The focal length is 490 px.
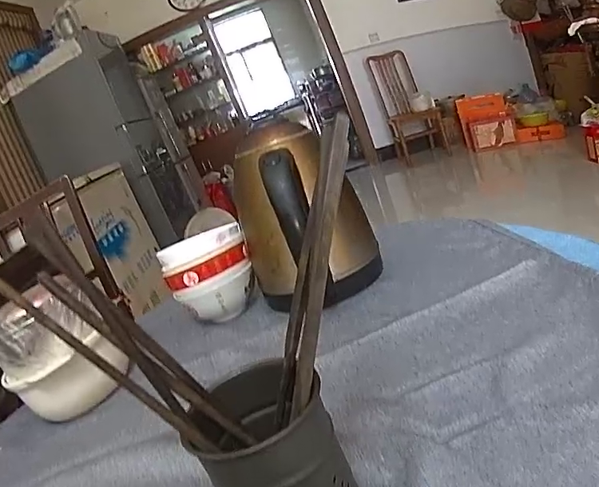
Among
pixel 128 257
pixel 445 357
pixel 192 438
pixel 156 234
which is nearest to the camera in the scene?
pixel 192 438

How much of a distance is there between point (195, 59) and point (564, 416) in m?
4.755

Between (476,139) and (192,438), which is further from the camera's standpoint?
(476,139)

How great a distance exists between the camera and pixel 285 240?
0.506 m

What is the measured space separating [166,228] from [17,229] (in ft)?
4.369

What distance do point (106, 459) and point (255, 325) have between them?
0.784 feet

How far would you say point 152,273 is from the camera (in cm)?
251.5

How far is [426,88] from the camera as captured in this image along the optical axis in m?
4.425

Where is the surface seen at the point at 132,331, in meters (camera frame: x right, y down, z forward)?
(-0.088, 0.043, 0.246)

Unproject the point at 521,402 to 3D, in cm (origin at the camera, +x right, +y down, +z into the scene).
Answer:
(15.9, 10.4, 30.9)

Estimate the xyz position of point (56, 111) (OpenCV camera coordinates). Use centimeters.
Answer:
(-145.9, -91.4, 272.3)

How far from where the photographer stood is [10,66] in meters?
2.551

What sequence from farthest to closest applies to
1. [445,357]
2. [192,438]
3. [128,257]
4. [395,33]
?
[395,33] → [128,257] → [445,357] → [192,438]

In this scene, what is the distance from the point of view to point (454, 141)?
4.265 meters

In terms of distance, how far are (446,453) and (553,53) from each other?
194.06 inches

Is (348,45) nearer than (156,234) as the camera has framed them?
No

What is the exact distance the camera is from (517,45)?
431.3cm

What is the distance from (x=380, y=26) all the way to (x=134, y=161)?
8.953 ft

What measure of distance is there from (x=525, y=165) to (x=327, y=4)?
2369mm

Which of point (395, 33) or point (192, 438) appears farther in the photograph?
point (395, 33)

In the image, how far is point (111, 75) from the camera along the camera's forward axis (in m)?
2.876

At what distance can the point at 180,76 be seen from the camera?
14.680 ft

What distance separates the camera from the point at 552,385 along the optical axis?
31.3cm
